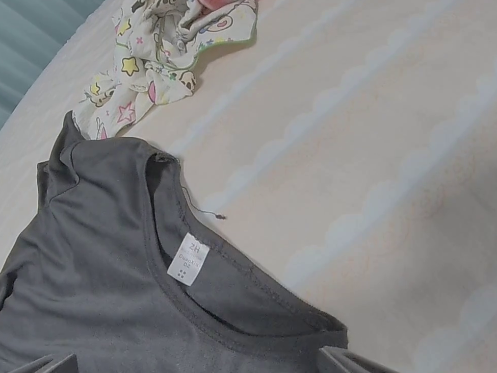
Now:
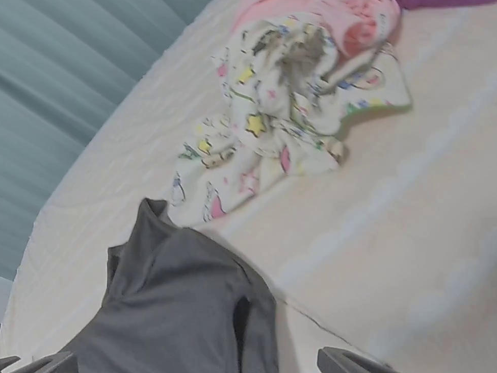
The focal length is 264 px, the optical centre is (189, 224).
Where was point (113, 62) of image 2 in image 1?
[40, 27]
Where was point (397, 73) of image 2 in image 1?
[250, 18]
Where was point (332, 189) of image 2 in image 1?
[184, 109]
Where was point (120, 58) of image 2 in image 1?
[47, 24]
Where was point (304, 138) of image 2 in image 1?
[164, 72]
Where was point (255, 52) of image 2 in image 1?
[133, 9]
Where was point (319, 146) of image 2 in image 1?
[173, 77]
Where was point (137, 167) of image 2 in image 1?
[53, 121]
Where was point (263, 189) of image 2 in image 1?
[138, 118]
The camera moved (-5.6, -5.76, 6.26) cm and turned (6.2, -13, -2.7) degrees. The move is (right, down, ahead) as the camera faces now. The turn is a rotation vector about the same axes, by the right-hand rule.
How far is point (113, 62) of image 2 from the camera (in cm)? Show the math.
Same point in image 1: (40, 27)
Lens distortion: too large to triangulate
Depth by eye ≈ 126.7 cm
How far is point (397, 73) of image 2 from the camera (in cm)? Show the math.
Same point in image 1: (250, 18)
Lens distortion: too large to triangulate
Depth by eye ≈ 17.6 cm
